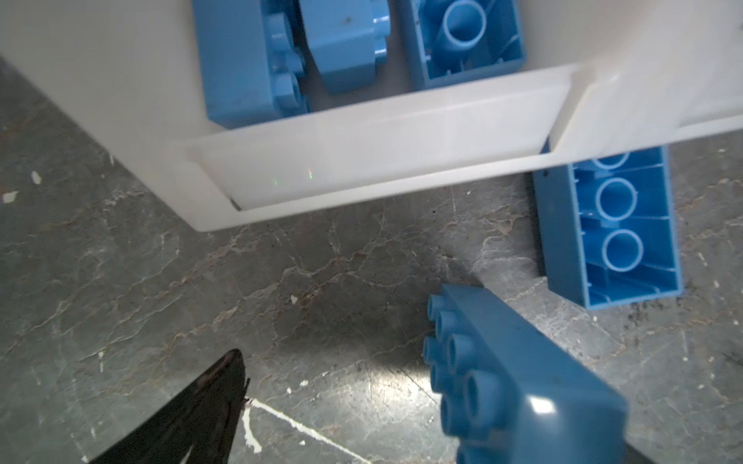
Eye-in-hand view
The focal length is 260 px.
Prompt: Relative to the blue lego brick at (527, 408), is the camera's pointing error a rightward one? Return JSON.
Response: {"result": "no"}

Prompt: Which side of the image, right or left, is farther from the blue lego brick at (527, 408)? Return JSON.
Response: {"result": "left"}

